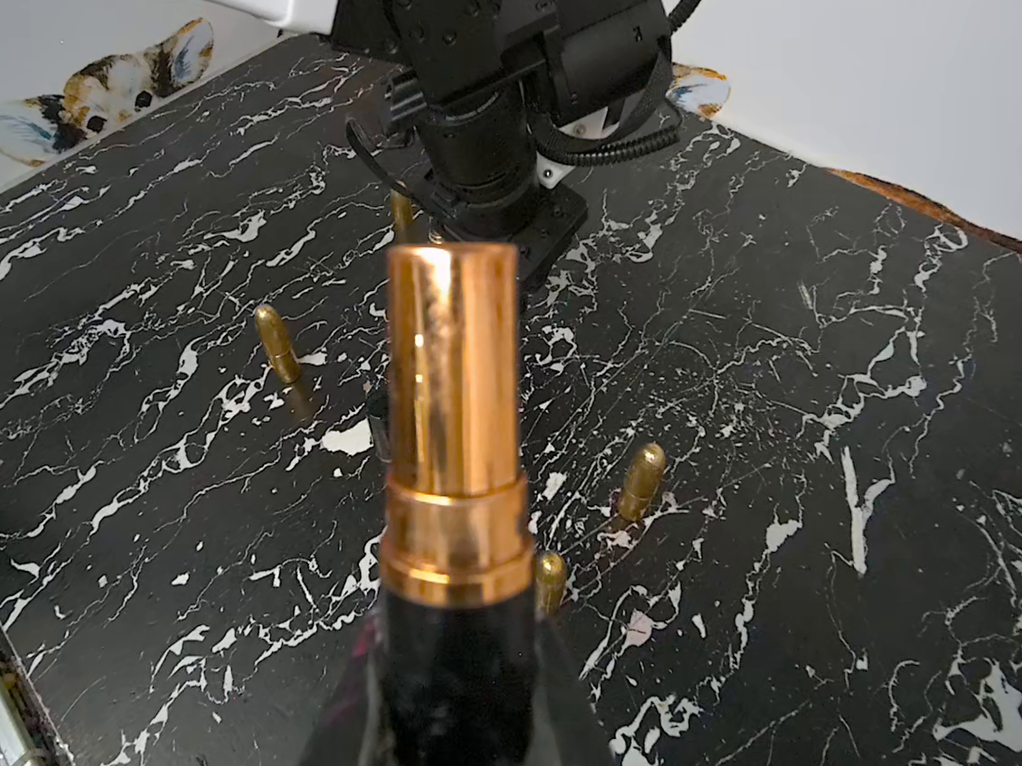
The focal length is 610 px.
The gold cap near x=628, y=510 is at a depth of 15.1 in.
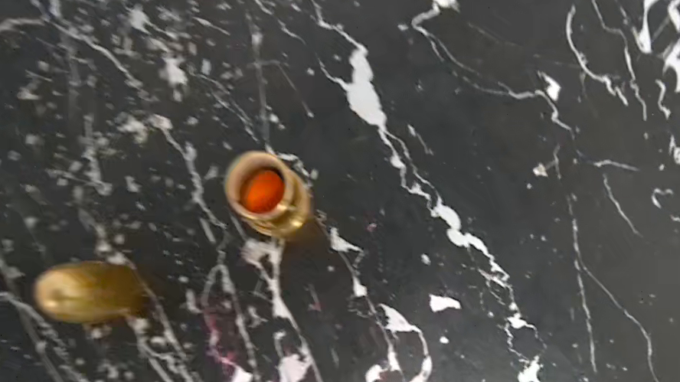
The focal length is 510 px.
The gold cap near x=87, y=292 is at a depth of 6.0 in.
